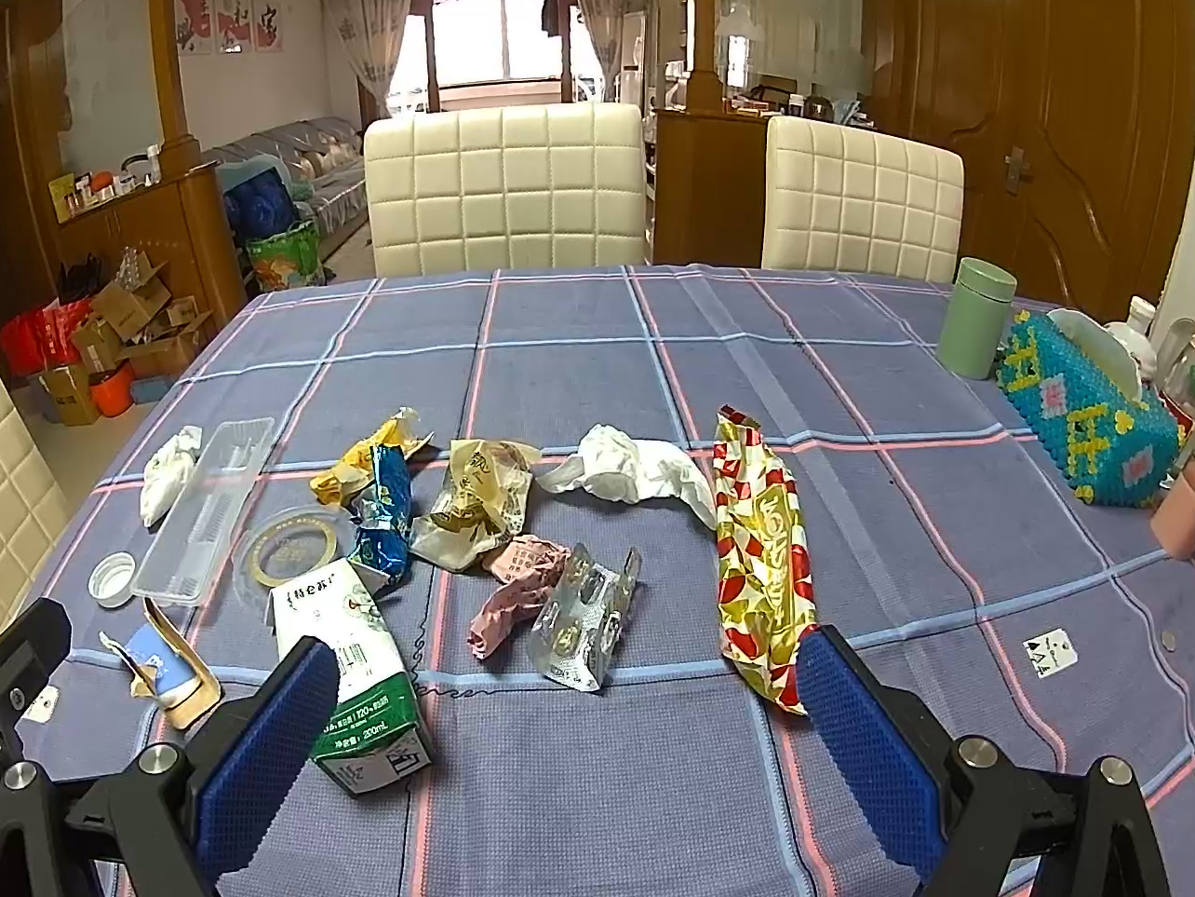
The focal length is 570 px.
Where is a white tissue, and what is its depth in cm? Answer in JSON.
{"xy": [625, 468], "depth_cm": 33.8}
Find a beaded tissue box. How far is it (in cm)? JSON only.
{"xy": [1050, 385], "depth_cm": 37.6}
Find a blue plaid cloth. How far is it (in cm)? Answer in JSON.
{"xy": [651, 864], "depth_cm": 18.7}
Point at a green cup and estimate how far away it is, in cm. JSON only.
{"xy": [977, 318], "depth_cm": 43.9}
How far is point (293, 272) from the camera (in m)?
2.436
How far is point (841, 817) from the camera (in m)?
0.193
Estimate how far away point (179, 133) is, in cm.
161.4
